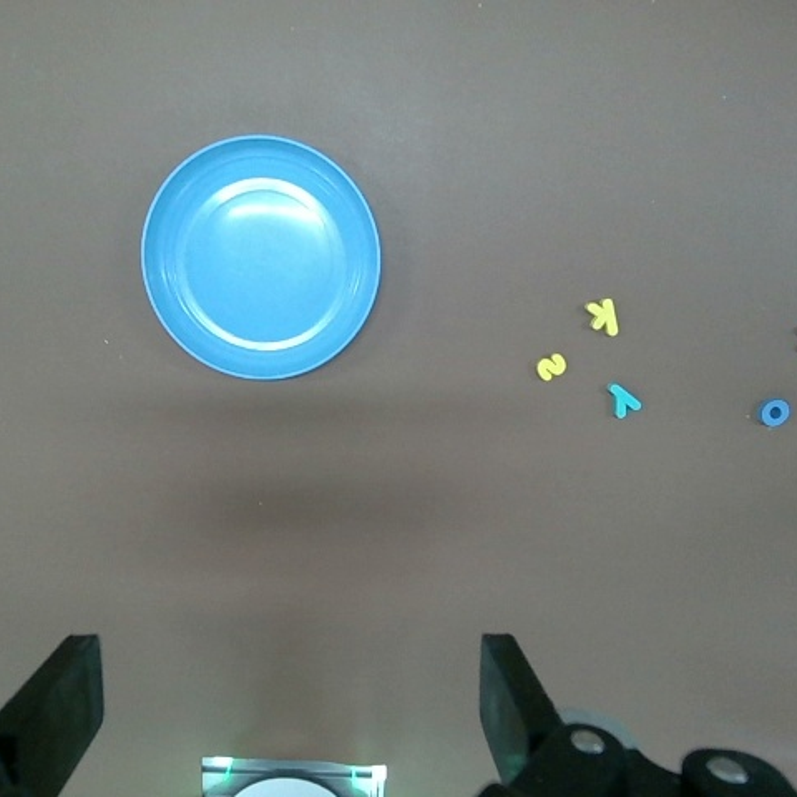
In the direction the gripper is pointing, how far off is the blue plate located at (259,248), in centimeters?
40.0 cm.
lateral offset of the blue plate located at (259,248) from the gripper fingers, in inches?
Left: 2.1 in.
